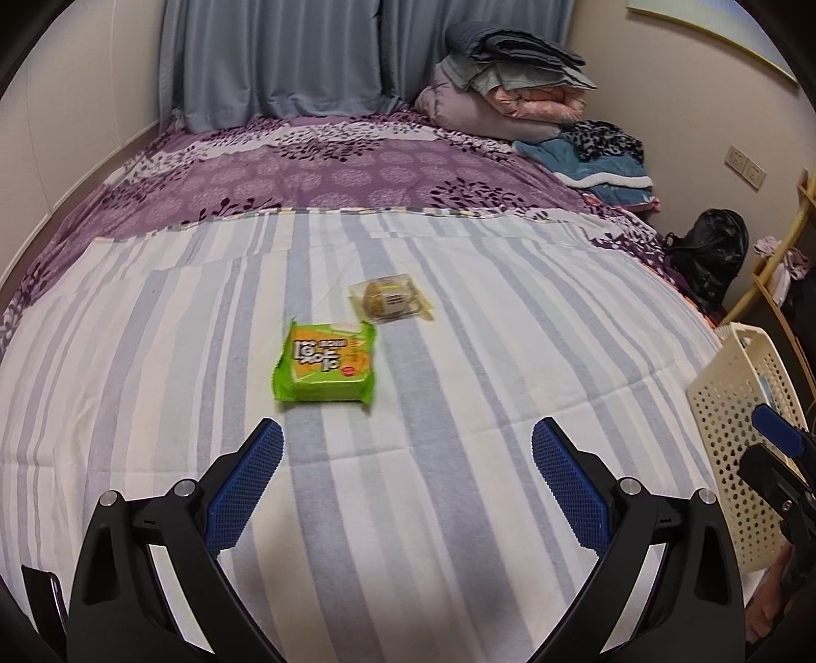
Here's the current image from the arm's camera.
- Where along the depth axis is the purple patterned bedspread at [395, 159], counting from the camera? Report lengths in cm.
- The depth is 76.1 centimeters.
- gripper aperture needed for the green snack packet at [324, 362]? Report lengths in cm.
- Best guess: 6.5 centimeters.
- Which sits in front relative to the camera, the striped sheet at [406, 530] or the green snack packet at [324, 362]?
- Closer: the striped sheet
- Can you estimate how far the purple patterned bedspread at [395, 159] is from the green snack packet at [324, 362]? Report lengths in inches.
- 29.1 inches
